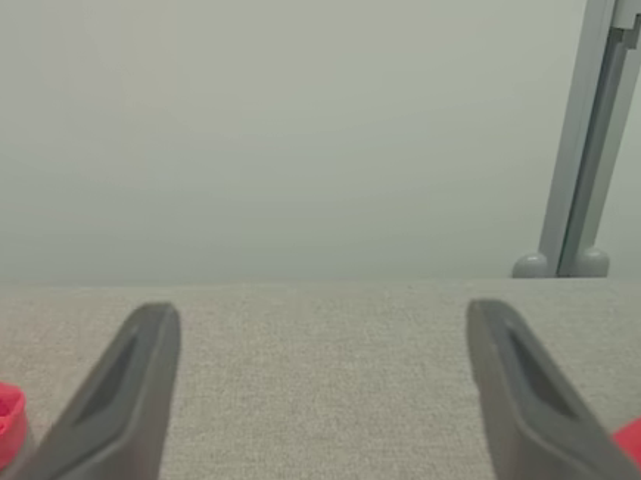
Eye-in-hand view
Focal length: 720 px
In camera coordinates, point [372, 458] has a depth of 13.2 inches.
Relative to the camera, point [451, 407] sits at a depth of 14.5 inches.
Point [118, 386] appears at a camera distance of 3.4 inches.
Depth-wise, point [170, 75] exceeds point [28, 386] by 12.2 inches.
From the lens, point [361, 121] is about 28.9 inches away.
